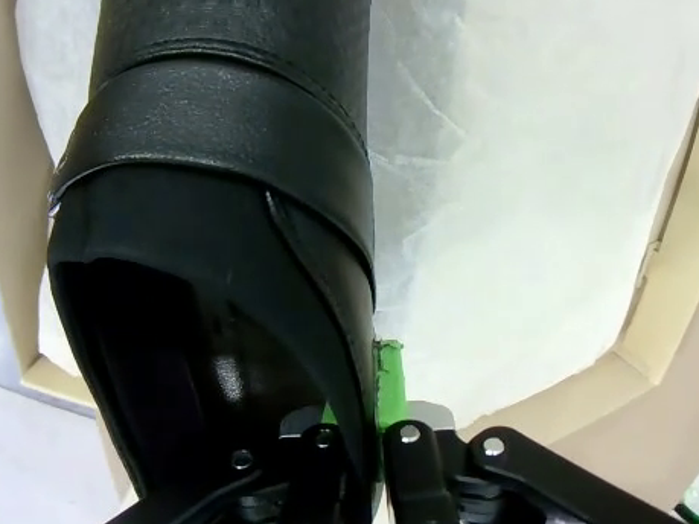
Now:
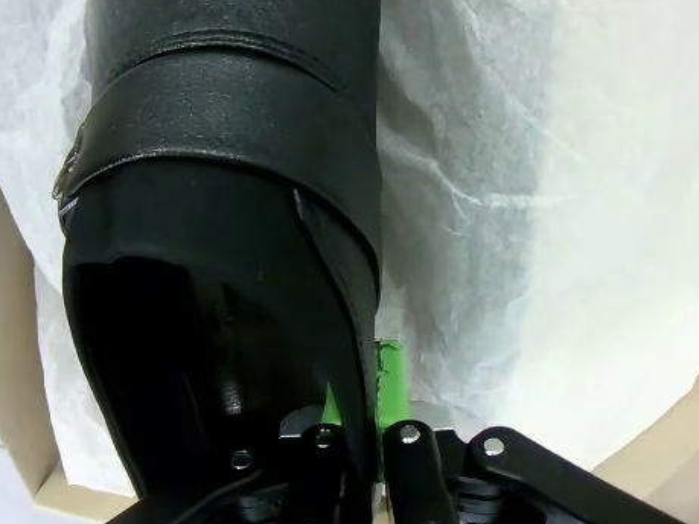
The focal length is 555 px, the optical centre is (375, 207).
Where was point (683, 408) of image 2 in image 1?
[590, 380]
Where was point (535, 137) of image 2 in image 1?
[436, 123]
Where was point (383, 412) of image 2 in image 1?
on the gripper
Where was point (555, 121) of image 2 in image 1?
[452, 113]
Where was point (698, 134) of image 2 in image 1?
[593, 138]
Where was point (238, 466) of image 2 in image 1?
on the gripper
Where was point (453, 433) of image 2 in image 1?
on the gripper
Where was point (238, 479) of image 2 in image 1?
on the gripper
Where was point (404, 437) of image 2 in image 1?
on the gripper
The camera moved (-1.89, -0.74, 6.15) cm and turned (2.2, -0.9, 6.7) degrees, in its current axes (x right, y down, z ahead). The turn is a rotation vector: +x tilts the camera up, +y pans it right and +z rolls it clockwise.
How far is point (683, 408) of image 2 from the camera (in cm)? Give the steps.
In image 1: (590, 380)
Lens distortion: too large to triangulate
Estimated depth ~ 29.0 cm
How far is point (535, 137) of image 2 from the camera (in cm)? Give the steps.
In image 1: (436, 123)
Lens distortion: small
With the camera's turn undone = (436, 123) rotated by (-2.2, 0.9, -6.7) degrees = (436, 137)
Shift in x = 436 - 535 = -99 px
Pixels from centre = 436 - 375 = 61 px
Depth = (focal length * move right - pixels from centre * move ahead) / shift = (555 * (-1.89) - 61 * 6.15) / (-99) = (-1048.95 - 375.15) / (-99) = -1424.1 / (-99) = 14.4 cm
